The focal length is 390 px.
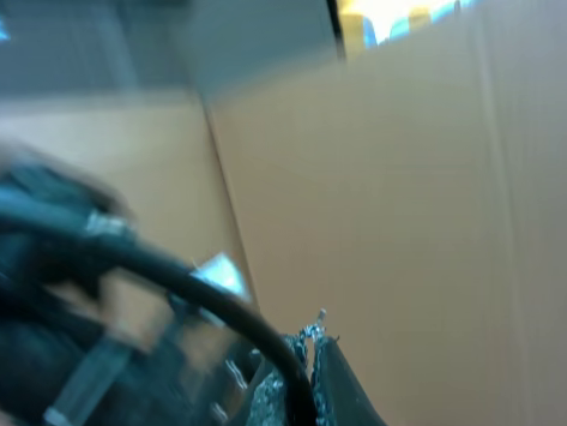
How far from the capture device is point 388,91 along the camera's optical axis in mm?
613

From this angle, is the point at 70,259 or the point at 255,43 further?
the point at 255,43

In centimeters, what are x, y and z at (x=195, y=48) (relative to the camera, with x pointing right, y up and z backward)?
(-77.1, 146.3, -351.9)

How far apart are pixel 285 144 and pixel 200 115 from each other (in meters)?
0.38

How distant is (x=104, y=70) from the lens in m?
3.30

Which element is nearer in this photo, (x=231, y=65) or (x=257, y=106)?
(x=257, y=106)

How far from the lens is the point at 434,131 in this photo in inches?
22.60

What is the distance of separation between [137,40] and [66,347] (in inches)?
149.86

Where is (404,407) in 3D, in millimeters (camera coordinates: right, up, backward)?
(250, -400, -780)

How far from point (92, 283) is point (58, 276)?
0.058 ft

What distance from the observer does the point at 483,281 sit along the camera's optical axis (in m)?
0.58

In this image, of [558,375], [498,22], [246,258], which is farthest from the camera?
[246,258]

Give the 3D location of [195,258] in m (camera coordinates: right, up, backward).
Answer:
(-0.225, -0.118, -1.034)

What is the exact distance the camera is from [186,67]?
364.3cm

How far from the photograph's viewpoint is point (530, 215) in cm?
50.5

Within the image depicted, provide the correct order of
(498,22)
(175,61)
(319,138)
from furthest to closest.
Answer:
(175,61)
(319,138)
(498,22)

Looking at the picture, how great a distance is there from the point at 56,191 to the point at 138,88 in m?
3.58

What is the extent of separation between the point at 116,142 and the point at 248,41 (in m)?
2.54

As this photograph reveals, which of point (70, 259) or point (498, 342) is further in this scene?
point (498, 342)

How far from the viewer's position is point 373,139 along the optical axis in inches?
26.01

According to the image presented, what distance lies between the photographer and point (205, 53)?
3.47m

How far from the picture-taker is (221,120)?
992 mm

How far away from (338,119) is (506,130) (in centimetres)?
29.2
